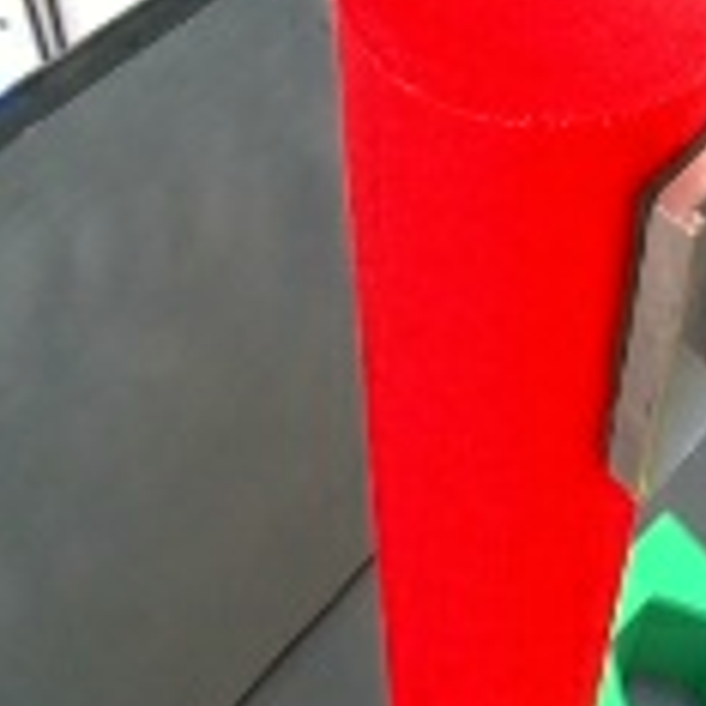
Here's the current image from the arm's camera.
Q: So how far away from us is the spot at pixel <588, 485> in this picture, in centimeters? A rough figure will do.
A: 15
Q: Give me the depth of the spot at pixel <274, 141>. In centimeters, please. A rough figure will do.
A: 46
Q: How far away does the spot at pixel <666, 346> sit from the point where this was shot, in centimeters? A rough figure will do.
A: 12
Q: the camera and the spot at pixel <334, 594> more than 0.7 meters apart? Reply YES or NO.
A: NO
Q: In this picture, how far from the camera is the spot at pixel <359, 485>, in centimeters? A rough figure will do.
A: 47
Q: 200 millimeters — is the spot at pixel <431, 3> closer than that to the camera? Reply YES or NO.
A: YES
